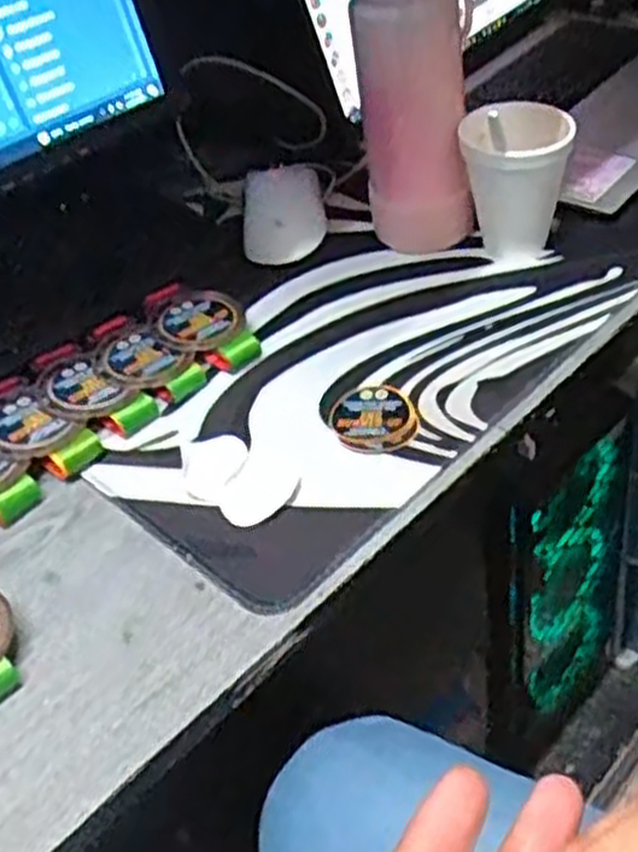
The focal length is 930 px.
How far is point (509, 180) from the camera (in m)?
0.606
